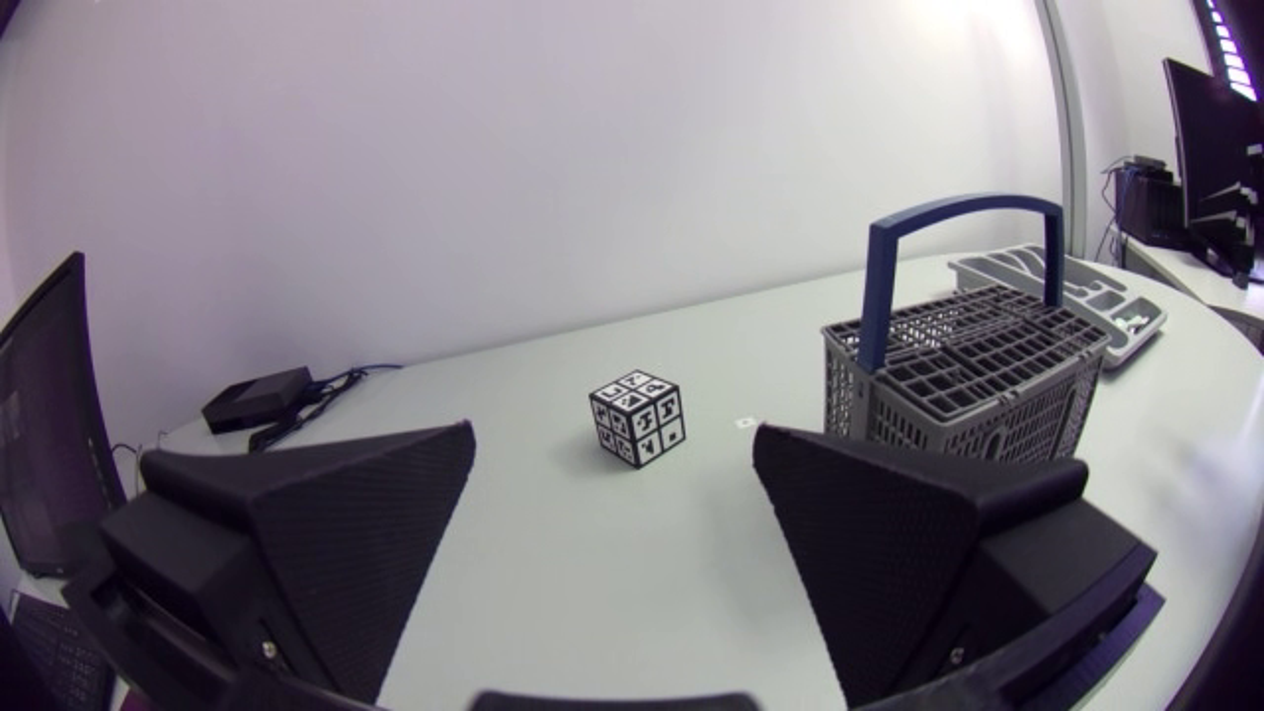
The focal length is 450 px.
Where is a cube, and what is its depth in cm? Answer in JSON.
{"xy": [640, 419], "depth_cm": 37.9}
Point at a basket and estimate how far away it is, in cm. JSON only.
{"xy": [970, 386], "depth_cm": 19.1}
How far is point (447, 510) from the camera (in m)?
0.09
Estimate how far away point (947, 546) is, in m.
0.04
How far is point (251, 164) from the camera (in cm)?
61.0
